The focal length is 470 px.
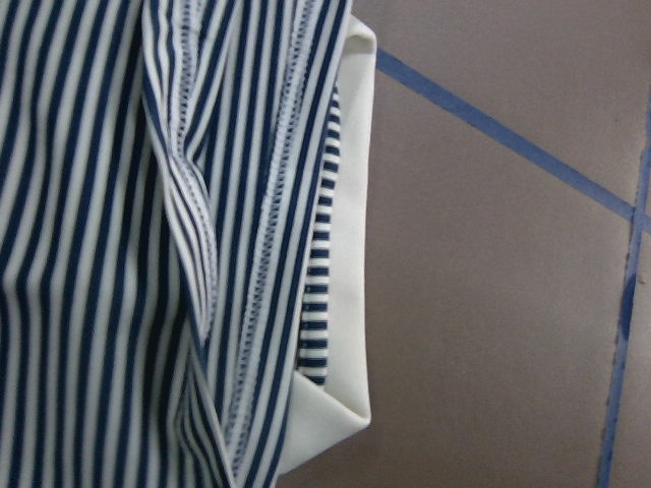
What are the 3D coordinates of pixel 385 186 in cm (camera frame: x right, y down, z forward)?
(2.6, -2.5, 20.6)

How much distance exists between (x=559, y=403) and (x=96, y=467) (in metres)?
0.216

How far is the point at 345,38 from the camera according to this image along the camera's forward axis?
175mm

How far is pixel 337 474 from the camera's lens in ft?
0.602

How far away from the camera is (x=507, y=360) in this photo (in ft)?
0.751

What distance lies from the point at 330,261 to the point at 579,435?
0.575 feet

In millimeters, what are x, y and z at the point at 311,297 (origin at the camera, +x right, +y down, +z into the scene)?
(-6, 20, 172)

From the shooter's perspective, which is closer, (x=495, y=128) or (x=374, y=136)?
(x=374, y=136)

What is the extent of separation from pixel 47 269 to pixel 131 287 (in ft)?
0.073

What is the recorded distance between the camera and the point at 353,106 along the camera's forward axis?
0.623 feet

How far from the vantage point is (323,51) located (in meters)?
0.173

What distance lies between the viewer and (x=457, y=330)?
0.711 ft

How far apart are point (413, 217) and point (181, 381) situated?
0.394 feet

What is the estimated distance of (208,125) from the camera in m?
0.158

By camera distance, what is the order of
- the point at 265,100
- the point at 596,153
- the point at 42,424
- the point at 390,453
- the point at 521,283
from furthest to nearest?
the point at 596,153 → the point at 521,283 → the point at 390,453 → the point at 265,100 → the point at 42,424

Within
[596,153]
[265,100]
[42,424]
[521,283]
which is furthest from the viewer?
[596,153]

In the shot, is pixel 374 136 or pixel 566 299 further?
pixel 566 299

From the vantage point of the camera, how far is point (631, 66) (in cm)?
30.1

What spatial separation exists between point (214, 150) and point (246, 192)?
0.058 ft

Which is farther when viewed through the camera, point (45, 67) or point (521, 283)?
point (521, 283)

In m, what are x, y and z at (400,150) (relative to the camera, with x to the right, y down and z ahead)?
(0.033, -0.041, 0.212)

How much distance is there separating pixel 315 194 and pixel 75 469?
11.3cm

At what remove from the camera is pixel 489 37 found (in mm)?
245
